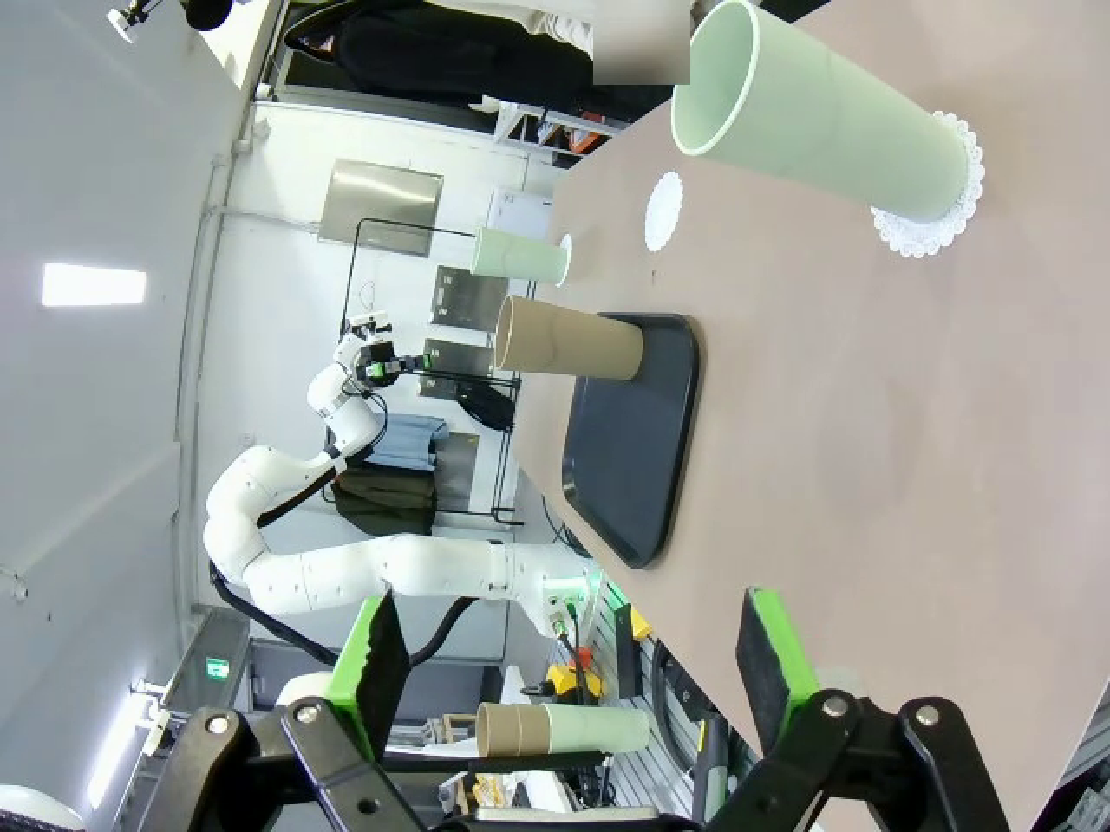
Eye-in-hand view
need width of the tan cup @ (541,337)
I need it in cm. Digits only.
Answer:
7
I'm curious how long the tan cup @ (541,337) is. I need it in cm. Digits only.
Answer:
17
Judging from the image, how far is the tan cup @ (541,337) from the mint cup @ (772,104)? I need it in cm. Digits only.
Answer:
44
